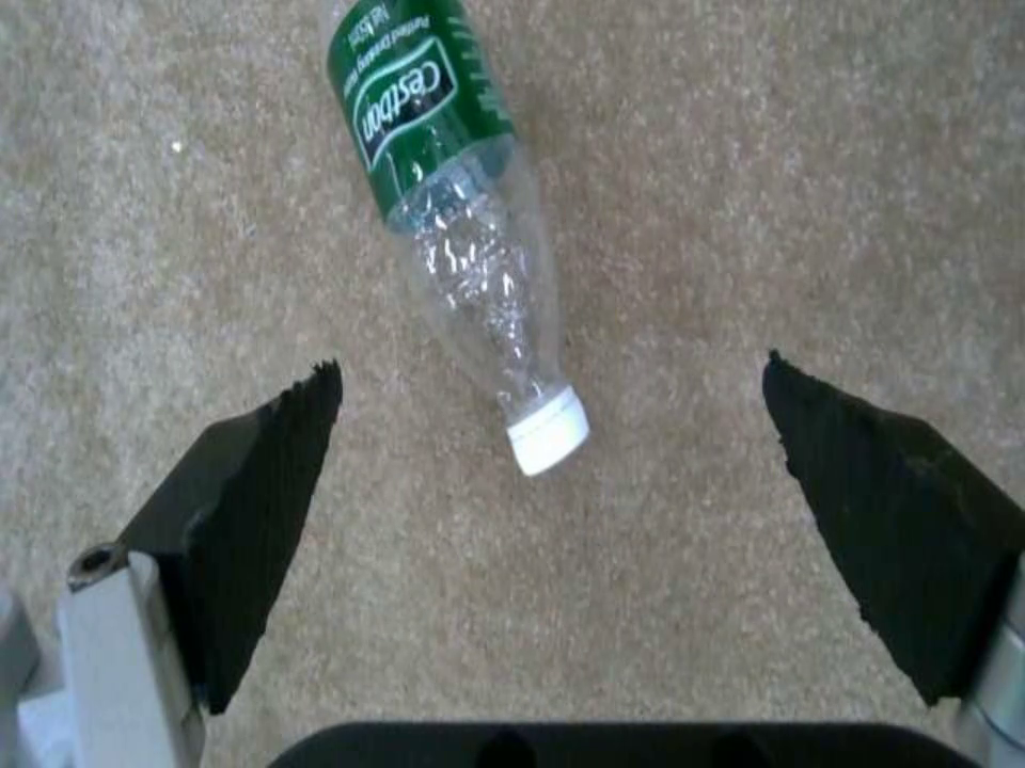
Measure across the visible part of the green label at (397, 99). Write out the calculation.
Real span ≈ 5.8 cm
Opposite edges: (346, 120), (486, 64)
Span in the image = √((486 − 346)² + (120 − 64)²) = 151 px
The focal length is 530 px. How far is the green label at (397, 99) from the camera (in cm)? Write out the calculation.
Depth = focal length × real span ÷ span in the image = 530 × 5.8 ÷ 151 = 20.4 cm
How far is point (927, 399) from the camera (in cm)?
23.3
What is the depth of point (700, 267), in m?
0.242
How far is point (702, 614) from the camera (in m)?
0.246
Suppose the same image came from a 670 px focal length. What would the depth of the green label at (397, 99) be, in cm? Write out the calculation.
Depth = focal length × real span ÷ span in the image = 670 × 5.8 ÷ 151 = 25.7 cm
